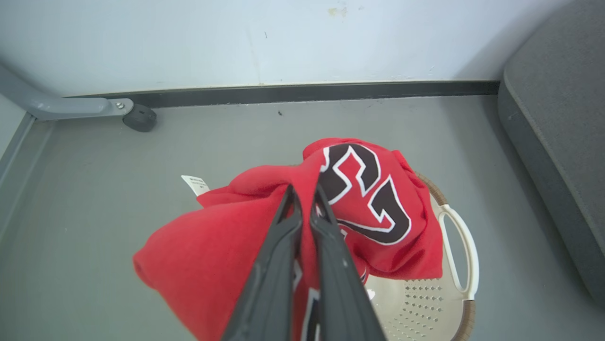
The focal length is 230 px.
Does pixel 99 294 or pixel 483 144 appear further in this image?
pixel 483 144

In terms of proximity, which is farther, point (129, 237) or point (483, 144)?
point (483, 144)

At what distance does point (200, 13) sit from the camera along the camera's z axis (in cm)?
37.0

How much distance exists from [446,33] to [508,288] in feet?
1.665

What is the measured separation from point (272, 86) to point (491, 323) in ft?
2.079

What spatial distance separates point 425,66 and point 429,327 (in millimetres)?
515

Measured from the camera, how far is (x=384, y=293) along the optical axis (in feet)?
1.289

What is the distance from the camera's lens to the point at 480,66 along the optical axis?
520 millimetres

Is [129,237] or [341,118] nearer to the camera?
[129,237]

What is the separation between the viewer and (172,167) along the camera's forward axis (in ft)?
1.569

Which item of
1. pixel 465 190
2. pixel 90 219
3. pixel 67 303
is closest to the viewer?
pixel 67 303

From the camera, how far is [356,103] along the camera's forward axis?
0.572m

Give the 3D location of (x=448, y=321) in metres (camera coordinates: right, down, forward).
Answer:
(0.179, 0.171, 0.271)

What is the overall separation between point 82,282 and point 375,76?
71.0 centimetres

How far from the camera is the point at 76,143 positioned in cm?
49.1

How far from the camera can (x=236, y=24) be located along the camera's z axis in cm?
39.4

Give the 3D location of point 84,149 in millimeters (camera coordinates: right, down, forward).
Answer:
(-480, -71, 486)

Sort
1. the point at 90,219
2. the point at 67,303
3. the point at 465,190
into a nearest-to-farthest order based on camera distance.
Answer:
the point at 67,303 → the point at 90,219 → the point at 465,190

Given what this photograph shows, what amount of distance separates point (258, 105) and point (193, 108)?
155 millimetres

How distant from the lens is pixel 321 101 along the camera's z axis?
56.8 centimetres

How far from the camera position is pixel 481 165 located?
51.7 centimetres

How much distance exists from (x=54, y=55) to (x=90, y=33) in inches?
3.91

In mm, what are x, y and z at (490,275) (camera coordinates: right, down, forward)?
(359, 179, 421)
